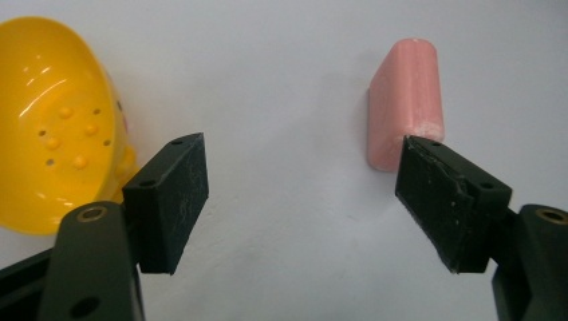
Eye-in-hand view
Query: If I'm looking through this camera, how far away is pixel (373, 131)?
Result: 201 millimetres.
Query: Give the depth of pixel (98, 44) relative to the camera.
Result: 225 millimetres.
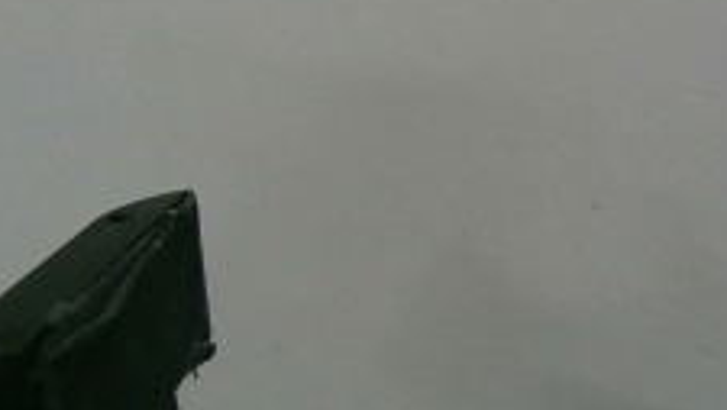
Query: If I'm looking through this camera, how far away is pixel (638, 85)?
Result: 172 millimetres.
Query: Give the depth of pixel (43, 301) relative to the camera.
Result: 71 millimetres.
